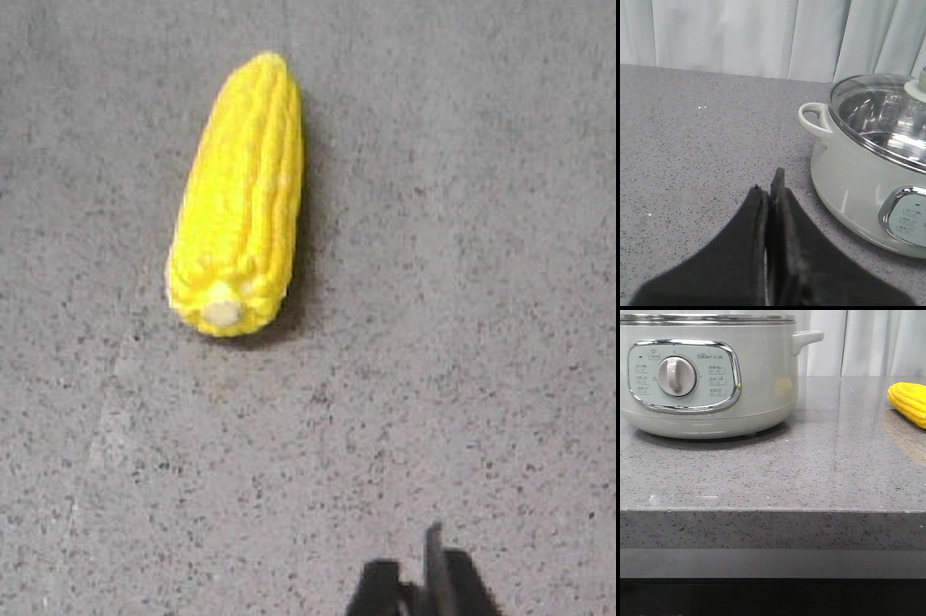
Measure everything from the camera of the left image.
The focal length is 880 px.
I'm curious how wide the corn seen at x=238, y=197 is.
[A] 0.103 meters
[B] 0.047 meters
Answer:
B
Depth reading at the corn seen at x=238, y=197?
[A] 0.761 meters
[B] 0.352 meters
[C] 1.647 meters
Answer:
B
